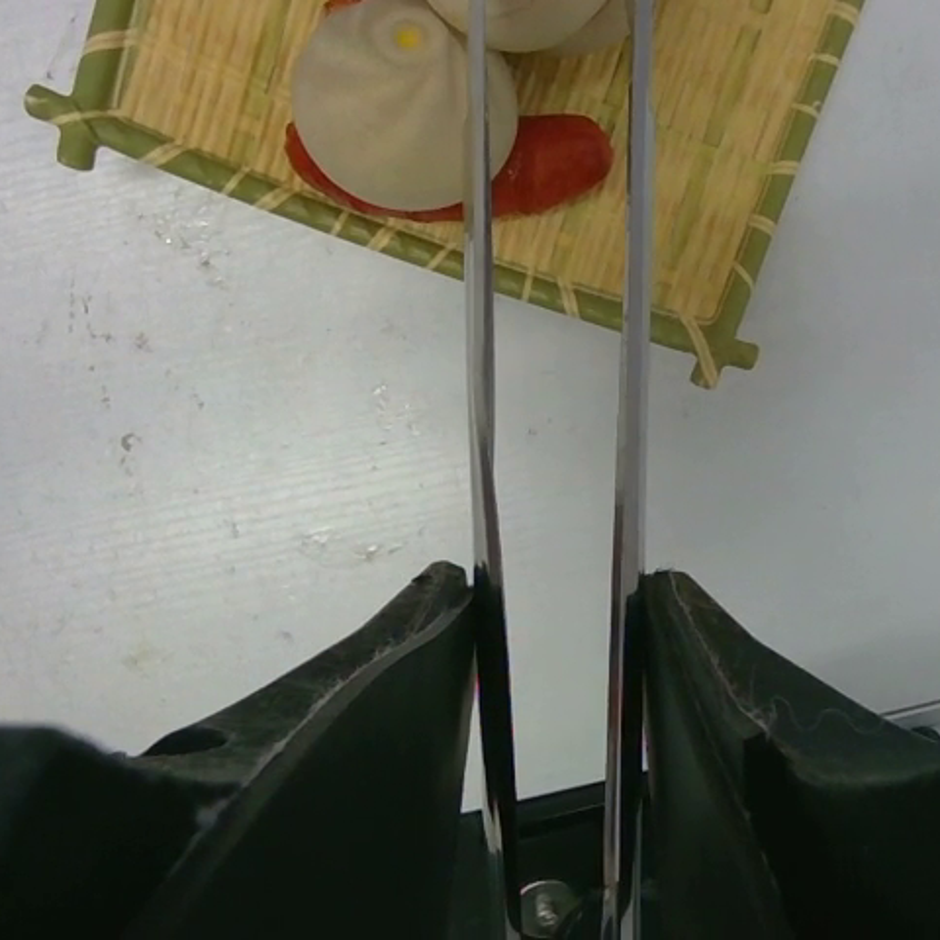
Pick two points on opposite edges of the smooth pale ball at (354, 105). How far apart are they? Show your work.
Physical span ≈ 4.5 cm
Endpoints: (292, 105), (467, 105)
Span in the image = 467 − 292 = 175 px
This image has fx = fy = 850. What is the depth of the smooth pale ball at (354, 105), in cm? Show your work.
Depth = focal length × physical span ÷ span in the image = 850 × 4.5 ÷ 175 = 21.9 cm
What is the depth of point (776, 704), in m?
0.083
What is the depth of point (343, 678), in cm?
9.0
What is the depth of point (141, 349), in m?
0.279
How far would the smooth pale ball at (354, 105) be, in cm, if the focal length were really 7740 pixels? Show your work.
Depth = focal length × physical span ÷ span in the image = 7740 × 4.5 ÷ 175 = 199.0 cm
